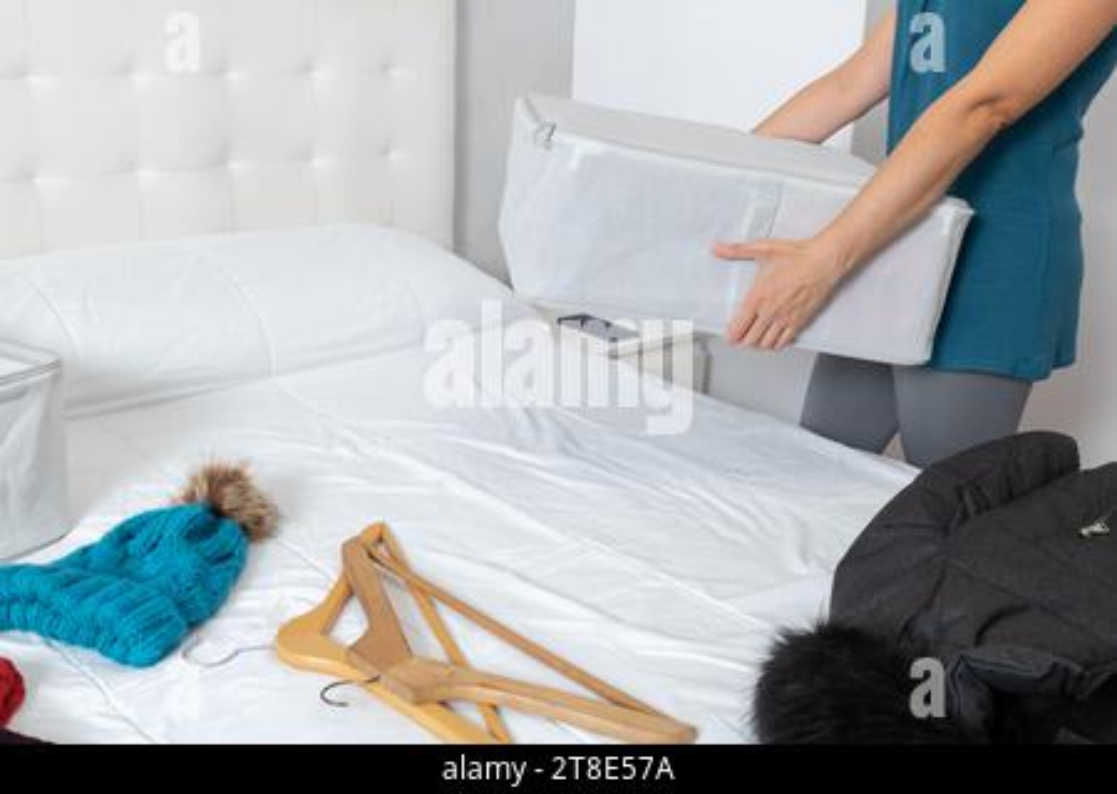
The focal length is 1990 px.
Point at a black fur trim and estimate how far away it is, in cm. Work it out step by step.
Position in the image: (840, 693)
Opposite edges: (760, 678), (961, 735)
Size in the image = sqrt((961 - 760)^2 + (735 - 678)^2) = 209 px
Real size ≈ 19.4 cm
Depth = focal length * real size / size in the image = 1990 * 19.4 / 209 = 184.7 cm
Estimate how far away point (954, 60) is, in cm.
231.6
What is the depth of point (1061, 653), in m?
1.86
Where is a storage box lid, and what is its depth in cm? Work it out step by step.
Position in the image: (701, 145)
Opposite edges: (522, 105), (969, 209)
Size in the image = sqrt((969 - 522)^2 + (209 - 105)^2) = 459 px
Real size ≈ 54.8 cm
Depth = focal length * real size / size in the image = 1990 * 54.8 / 459 = 237.6 cm
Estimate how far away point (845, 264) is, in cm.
229.7
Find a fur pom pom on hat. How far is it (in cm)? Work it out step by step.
Position in the image: (232, 499)
Opposite edges: (194, 475), (276, 524)
Size in the image = sqrt((276 - 194)^2 + (524 - 475)^2) = 96 px
Real size ≈ 11.0 cm
Depth = focal length * real size / size in the image = 1990 * 11.0 / 96 = 228.0 cm
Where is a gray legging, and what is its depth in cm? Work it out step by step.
Position in the image: (912, 408)
Opposite edges: (807, 400), (1021, 415)
Size in the image = sqrt((1021 - 807)^2 + (415 - 400)^2) = 215 px
Real size ≈ 26.0 cm
Depth = focal length * real size / size in the image = 1990 * 26.0 / 215 = 240.7 cm
